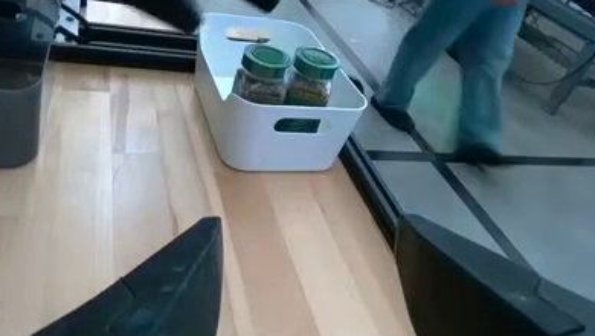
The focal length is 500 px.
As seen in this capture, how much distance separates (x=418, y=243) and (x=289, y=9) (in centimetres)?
356.8

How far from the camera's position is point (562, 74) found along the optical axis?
362.3cm

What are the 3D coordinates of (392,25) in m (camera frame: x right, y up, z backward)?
(0.710, 1.075, -3.806)

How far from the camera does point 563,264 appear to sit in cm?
200.4

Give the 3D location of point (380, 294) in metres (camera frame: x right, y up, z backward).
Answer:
(0.066, -0.102, -0.412)

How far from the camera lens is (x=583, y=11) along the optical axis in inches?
126.64

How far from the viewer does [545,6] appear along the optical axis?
3.272m

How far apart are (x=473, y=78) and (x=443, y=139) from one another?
39.1 centimetres

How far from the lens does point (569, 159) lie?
276.9 cm

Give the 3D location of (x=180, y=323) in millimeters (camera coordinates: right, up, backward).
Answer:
(-17, -23, -72)

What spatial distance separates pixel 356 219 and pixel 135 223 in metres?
0.204

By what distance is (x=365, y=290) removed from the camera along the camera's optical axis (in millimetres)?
408

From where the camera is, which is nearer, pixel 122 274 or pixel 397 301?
pixel 122 274

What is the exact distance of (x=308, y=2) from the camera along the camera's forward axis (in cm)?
371.5

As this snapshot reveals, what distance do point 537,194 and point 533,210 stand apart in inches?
6.12

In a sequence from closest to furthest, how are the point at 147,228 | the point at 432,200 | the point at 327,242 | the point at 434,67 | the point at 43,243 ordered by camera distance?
the point at 43,243 < the point at 147,228 < the point at 327,242 < the point at 432,200 < the point at 434,67

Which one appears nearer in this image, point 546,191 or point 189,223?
point 189,223

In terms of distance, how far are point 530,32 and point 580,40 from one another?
0.318 m

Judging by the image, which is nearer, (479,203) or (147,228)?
(147,228)

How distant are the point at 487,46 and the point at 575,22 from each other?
4.507 feet

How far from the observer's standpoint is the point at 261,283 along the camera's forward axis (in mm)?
384

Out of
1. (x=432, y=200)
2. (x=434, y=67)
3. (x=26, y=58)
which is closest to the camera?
(x=26, y=58)

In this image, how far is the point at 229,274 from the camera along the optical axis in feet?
1.251
